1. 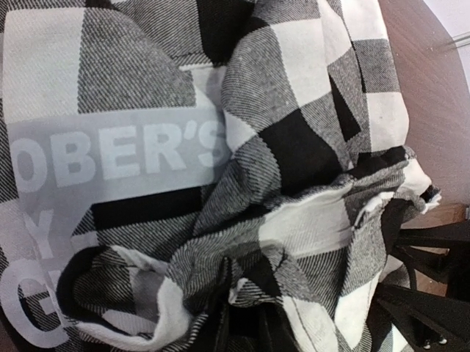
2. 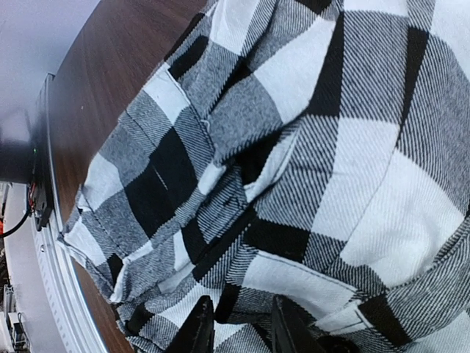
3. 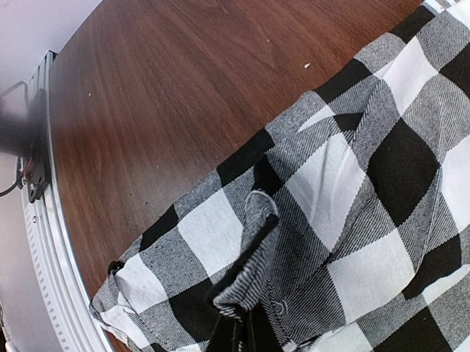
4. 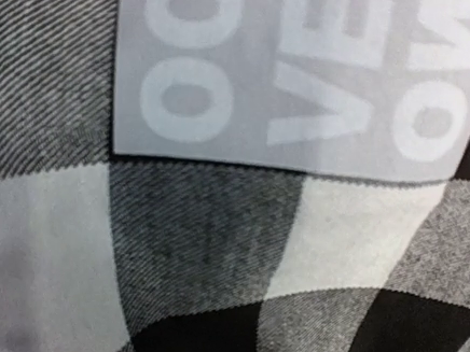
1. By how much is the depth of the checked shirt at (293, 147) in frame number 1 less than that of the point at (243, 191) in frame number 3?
5.3 cm
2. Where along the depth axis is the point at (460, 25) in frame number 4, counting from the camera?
5.6 cm
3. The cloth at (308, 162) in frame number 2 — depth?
7.2 cm
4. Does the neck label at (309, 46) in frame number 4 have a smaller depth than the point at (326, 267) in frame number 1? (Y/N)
Y
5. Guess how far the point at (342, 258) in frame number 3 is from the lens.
11.3 cm
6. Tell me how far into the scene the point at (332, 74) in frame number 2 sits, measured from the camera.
6.7 cm
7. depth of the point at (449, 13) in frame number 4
5.5 cm
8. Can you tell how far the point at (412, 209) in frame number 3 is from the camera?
10.3 cm
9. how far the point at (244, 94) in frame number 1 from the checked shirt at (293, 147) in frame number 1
2.7 cm
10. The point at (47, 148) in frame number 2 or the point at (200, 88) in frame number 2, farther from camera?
the point at (47, 148) in frame number 2
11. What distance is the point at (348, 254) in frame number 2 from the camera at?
7.0 cm
